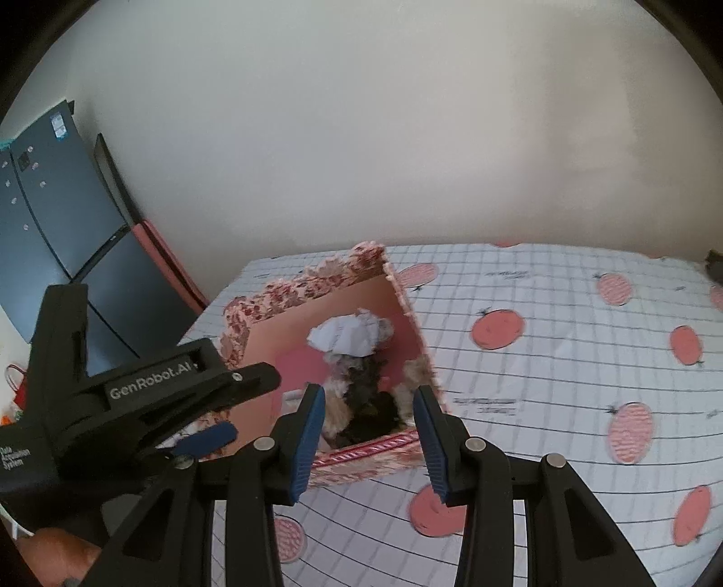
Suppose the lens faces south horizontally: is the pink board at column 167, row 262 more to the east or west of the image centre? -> east
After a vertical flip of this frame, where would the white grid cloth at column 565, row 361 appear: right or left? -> right
